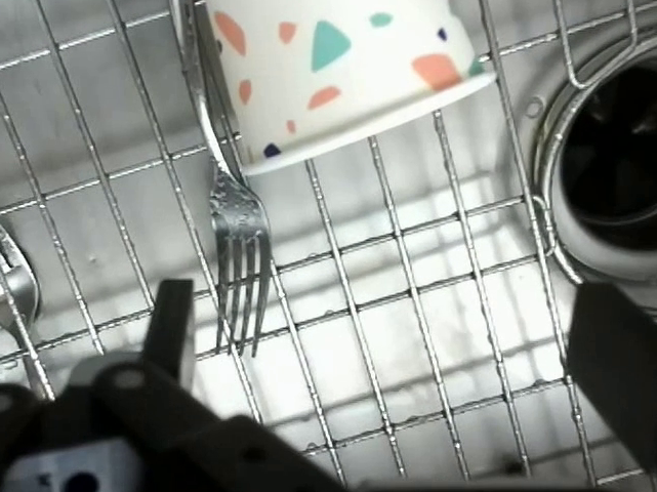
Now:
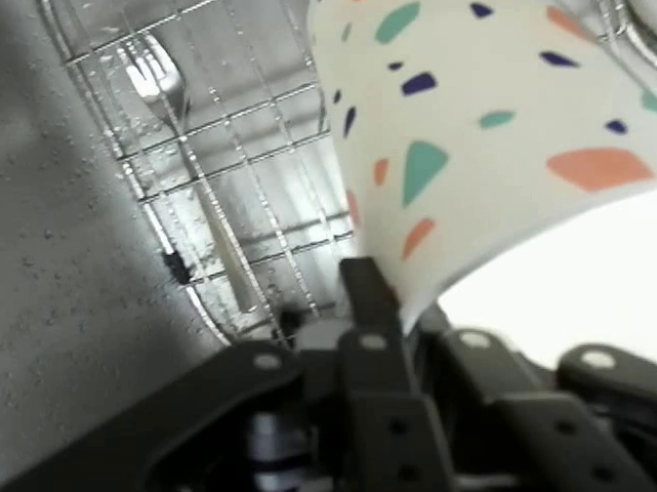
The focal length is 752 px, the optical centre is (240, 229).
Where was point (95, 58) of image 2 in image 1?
out of view
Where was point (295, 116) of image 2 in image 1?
hidden
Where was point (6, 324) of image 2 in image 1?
out of view
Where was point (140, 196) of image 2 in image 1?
out of view
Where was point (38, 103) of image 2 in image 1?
out of view
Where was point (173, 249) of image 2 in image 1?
out of view
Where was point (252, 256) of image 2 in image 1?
out of view
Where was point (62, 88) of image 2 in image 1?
out of view
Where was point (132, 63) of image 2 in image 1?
out of view
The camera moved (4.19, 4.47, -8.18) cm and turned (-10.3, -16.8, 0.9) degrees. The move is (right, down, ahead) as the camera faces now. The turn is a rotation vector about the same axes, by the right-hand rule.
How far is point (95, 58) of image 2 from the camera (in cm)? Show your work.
Same point in image 1: out of view, so can't triangulate
Depth by eye ≈ 42.1 cm
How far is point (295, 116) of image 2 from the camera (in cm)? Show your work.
Same point in image 1: hidden, so can't triangulate
Depth by eye ≈ 41.5 cm
